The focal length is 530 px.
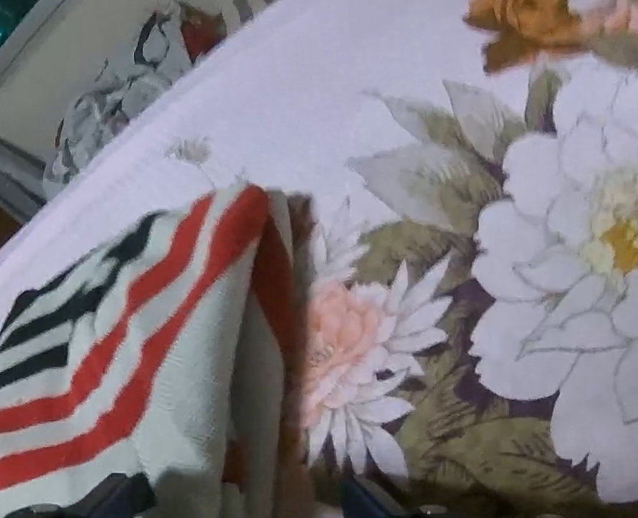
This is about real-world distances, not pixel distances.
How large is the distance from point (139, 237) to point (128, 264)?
0.021 meters

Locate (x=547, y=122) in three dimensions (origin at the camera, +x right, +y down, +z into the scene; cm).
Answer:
(9.0, -5.6, 19.1)

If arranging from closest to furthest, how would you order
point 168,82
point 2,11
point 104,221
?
point 104,221 < point 168,82 < point 2,11

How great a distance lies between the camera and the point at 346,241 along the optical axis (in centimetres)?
22.5

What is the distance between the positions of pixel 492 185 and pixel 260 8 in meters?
1.450

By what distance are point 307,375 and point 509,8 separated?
0.209 m

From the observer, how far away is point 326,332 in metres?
0.204

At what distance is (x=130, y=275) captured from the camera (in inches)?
9.39

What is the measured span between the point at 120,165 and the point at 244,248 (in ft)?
0.952

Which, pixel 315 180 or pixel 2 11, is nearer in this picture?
pixel 315 180

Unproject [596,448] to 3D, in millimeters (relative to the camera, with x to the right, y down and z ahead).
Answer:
(75, 45, 121)

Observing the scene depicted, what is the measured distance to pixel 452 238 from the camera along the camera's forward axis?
0.192 metres

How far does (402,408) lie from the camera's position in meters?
0.166

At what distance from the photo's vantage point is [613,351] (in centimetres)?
13.2

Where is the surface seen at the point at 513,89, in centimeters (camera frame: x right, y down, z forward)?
(8.5, -7.5, 21.2)

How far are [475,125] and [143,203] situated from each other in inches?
9.87

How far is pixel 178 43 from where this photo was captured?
53.16 inches

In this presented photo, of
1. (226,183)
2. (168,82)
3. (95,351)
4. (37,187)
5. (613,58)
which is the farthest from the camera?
(37,187)

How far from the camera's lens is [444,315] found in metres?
0.177

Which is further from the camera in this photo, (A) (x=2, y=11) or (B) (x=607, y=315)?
(A) (x=2, y=11)

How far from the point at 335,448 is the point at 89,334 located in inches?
5.23

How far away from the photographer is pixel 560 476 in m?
0.123

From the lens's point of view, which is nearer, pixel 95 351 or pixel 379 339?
pixel 379 339
